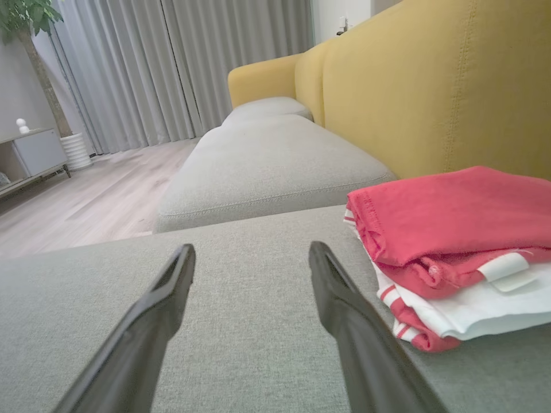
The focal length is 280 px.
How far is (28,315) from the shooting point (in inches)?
10.07

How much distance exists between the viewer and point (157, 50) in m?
3.254

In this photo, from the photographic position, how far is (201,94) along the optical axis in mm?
3471

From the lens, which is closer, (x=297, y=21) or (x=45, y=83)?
(x=45, y=83)

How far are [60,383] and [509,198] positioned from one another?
0.381 meters

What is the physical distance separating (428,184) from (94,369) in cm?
26.7

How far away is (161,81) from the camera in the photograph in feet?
11.118

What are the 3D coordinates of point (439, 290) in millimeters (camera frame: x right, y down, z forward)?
(106, 55, 188)

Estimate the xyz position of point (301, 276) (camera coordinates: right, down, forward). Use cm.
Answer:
(2.4, 6.6, 26.5)

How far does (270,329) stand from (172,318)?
0.149 meters

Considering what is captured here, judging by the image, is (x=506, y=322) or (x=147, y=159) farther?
(x=147, y=159)

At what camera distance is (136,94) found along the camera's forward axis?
342.6 centimetres

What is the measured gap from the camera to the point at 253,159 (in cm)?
73.3

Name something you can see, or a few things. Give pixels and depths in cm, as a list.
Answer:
- garment [472,247]: 20.4 cm
- yellow backrest [454,81]: 49.2 cm

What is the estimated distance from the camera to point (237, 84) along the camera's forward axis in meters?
2.746

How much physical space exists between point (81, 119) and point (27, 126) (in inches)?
44.33

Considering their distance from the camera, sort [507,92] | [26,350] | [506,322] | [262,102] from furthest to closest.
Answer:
[262,102], [507,92], [26,350], [506,322]

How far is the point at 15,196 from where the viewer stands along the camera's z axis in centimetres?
231.0
